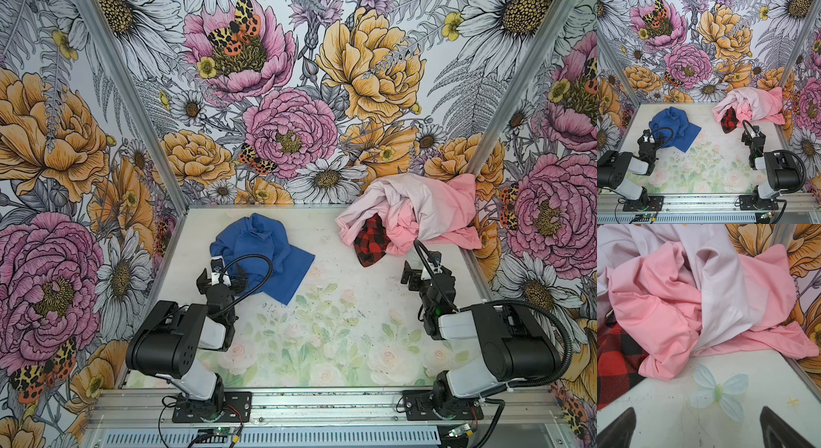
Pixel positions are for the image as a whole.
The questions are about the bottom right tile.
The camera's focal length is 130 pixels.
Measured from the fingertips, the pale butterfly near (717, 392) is 12.5 cm away.
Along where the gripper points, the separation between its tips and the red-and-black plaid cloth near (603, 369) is 9.2 cm.
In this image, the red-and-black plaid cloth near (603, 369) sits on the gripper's left.
